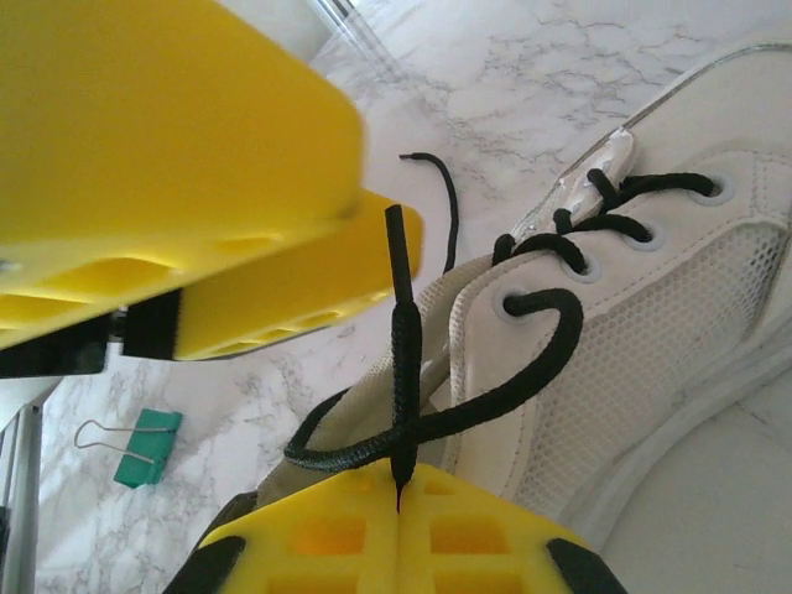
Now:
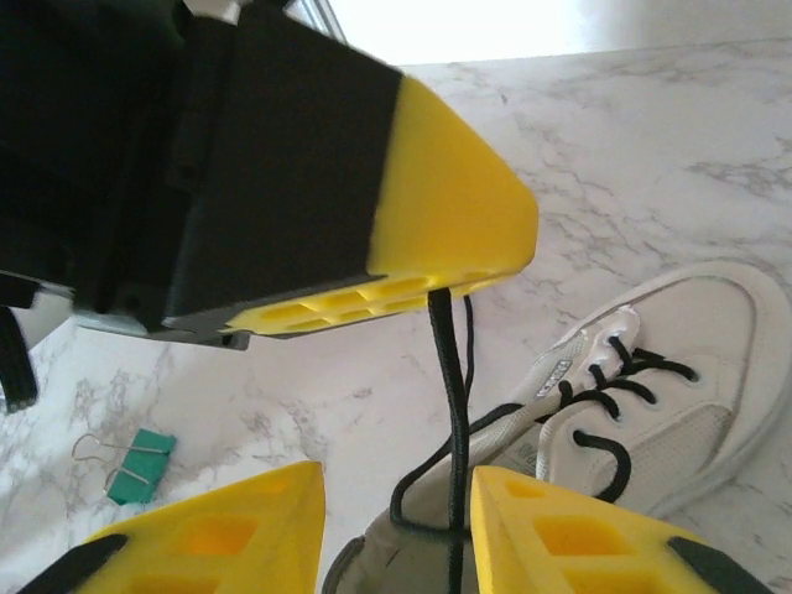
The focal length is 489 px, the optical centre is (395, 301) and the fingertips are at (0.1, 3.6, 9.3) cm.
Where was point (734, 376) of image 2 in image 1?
[786, 175]
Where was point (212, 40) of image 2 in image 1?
out of view
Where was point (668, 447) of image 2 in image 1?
[676, 302]
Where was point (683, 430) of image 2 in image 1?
[700, 271]
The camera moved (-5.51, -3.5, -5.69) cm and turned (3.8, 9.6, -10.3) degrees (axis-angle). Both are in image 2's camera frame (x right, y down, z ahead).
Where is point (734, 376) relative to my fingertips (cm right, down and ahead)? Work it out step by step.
Same point in image 1: (786, 175)
Lens distortion: small
Without the rotation = (786, 175) rotated by (-3.8, -9.6, 10.3) degrees = (675, 277)
Parallax in y = 277 - 376 = -99 px
Pixels from centre = 277 - 301 = -24 px
Depth = (focal length * move down - pixels from centre * move ahead) / parallax = (489 * (-3.5) - (-24) * (-5.69)) / (-99) = (-1711.5 - 136.56) / (-99) = -1848.06 / (-99) = 18.7 cm
Right of the camera = (x - centre x) * depth / focal length = (734 - 395) * 18.7 / 489 = 13.0 cm
Down from the camera = (y - centre y) * depth / focal length = (376 - 301) * 18.7 / 489 = 2.9 cm
From the fingertips = (right, down, depth) - fingertips = (13.0, 2.9, 18.7) - (0.1, 3.6, 9.3) = (12.9, -0.7, 9.4) cm
Between the fingers? no
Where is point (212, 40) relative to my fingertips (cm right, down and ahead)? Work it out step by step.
Same point in image 1: out of view, so can't triangulate
Estimated depth ≈ 9.0 cm
Right of the camera = (x - centre x) * depth / focal length = (212 - 395) * 9.0 / 489 = -3.4 cm
Down from the camera = (y - centre y) * depth / focal length = (40 - 301) * 9.0 / 489 = -4.8 cm
From the fingertips = (right, down, depth) - fingertips = (-3.4, -4.8, 9.0) - (0.1, 3.6, 9.3) = (-3.5, -8.4, -0.3) cm
Between the fingers? no
